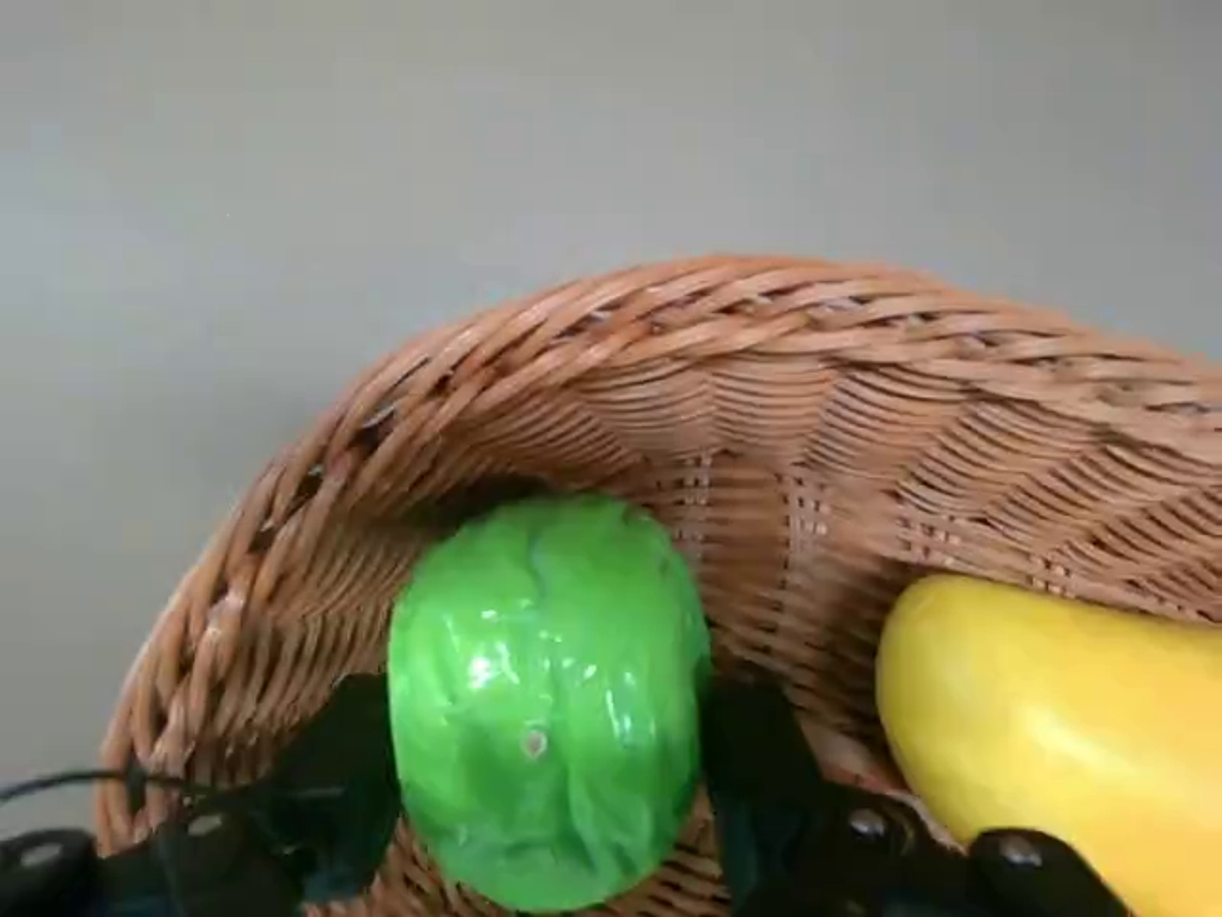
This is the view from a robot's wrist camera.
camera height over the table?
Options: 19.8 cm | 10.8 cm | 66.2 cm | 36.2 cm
19.8 cm
